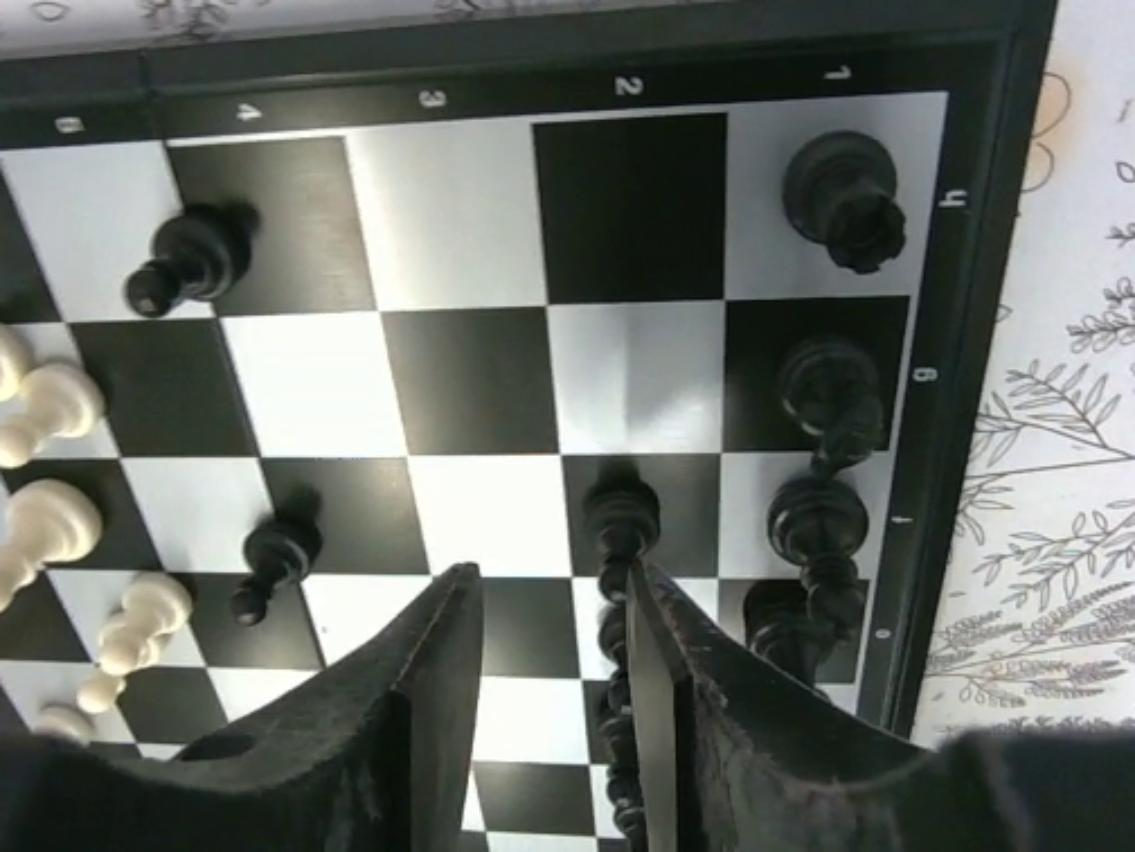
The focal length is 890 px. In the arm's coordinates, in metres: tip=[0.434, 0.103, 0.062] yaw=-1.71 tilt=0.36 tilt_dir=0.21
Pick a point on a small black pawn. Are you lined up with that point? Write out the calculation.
Small black pawn: pixel (201, 249)
Going straight down, the gripper lands at: (571, 480)
Offset right in the picture ≈ -0.064 m
Offset up in the picture ≈ 0.050 m
Picture right, in the arm's axes = (cos(yaw), sin(yaw)) = (cos(-1.71), sin(-1.71)) = (-0.139, -0.990)
Picture up, in the arm's axes = (-sin(yaw), cos(yaw)) = (0.990, -0.139)
Move = offset right * picture right + offset up * picture up = -0.064 * (-0.139, -0.990) + 0.050 * (0.990, -0.139) = (0.058, 0.056) m
Goal = tip + move = (0.434, 0.103) + (0.058, 0.056) = (0.492, 0.159) m
Length of the move = sqrt(0.058^2 + 0.056^2) = 0.081 m
Lined up (within 0.02 m)? 0.081 >= 0.02, so no
